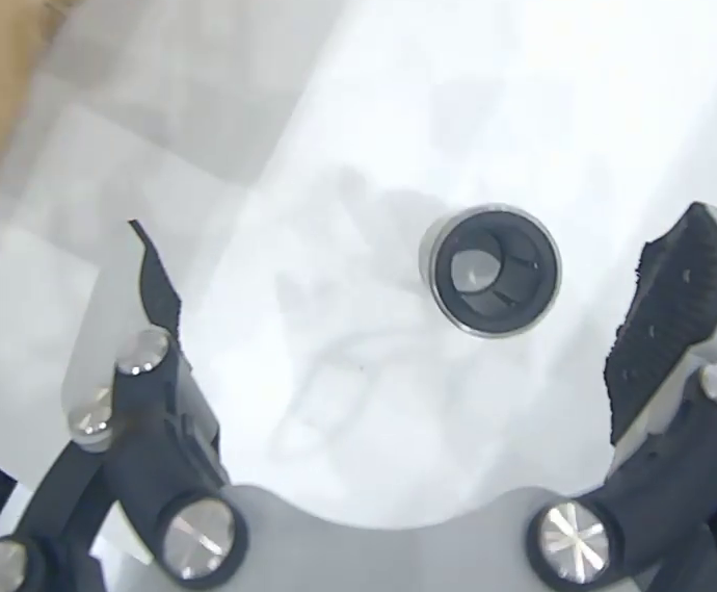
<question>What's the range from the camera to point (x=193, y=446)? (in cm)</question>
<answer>It's 8.3 centimetres away.</answer>
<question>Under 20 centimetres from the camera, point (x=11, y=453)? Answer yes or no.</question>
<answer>no</answer>
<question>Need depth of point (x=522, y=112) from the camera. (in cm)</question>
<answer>Close to 24.2 centimetres.</answer>
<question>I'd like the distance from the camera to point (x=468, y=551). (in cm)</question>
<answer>About 6.3 centimetres from the camera.</answer>
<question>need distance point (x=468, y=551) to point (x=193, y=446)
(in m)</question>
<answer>Straight line: 0.044 metres.</answer>
